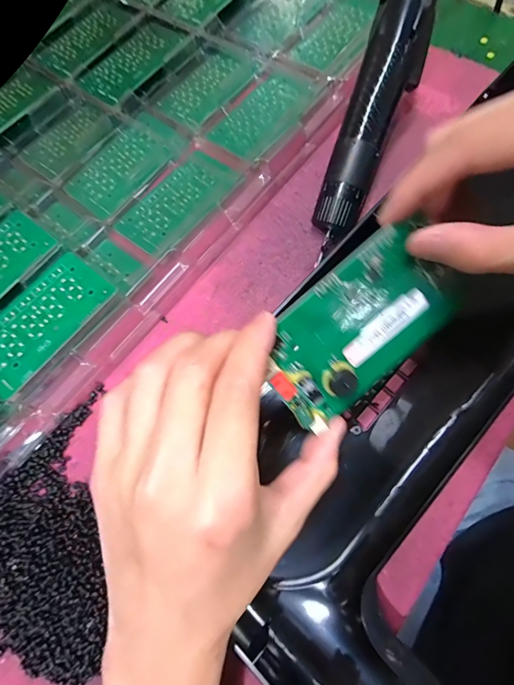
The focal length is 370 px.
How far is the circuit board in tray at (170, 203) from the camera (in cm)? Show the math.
Endpoints: (134, 243), (222, 164)
Actual size ≈ 10.0 cm
Apparent size = √((222 − 134)² + (243 − 164)²) = 118 px
Depth = focal length × actual size ÷ apparent size = 370 × 10.0 ÷ 118 = 31.4 cm
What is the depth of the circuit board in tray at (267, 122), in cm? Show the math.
Endpoints: (229, 151), (300, 81)
Actual size ≈ 8.9 cm
Apparent size = √((300 − 229)² + (151 − 81)²) = 100 px
Depth = focal length × actual size ÷ apparent size = 370 × 8.9 ÷ 100 = 32.9 cm
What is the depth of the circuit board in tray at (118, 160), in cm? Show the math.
Endpoints: (82, 205), (166, 125)
Actual size ≈ 10.4 cm
Apparent size = √((166 − 82)² + (205 − 125)²) = 116 px
Depth = focal length × actual size ÷ apparent size = 370 × 10.4 ÷ 116 = 33.2 cm
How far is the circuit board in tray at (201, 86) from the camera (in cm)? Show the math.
Endpoints: (174, 121), (245, 58)
Actual size ≈ 9.0 cm
Apparent size = √((245 − 174)² + (121 − 58)²) = 95 px
Depth = focal length × actual size ÷ apparent size = 370 × 9.0 ÷ 95 = 35.1 cm
